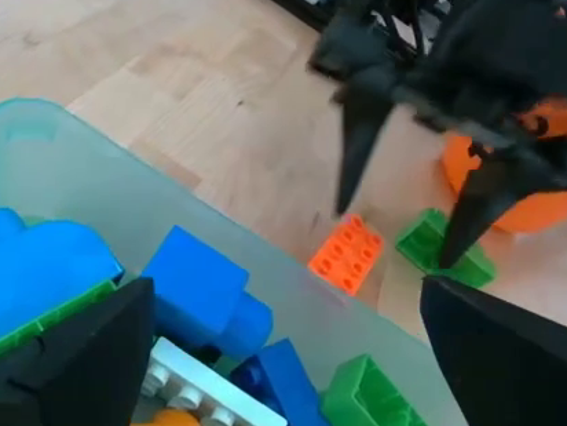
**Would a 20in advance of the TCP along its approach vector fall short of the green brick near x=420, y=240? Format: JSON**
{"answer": false}

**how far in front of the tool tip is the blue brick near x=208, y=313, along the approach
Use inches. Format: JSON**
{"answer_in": 2.1}

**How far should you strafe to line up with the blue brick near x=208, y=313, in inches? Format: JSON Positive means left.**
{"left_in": 1.0}

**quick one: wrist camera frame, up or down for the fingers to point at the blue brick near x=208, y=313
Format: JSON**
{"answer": "down"}

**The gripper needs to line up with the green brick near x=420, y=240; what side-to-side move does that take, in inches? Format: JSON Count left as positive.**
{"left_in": -4.6}

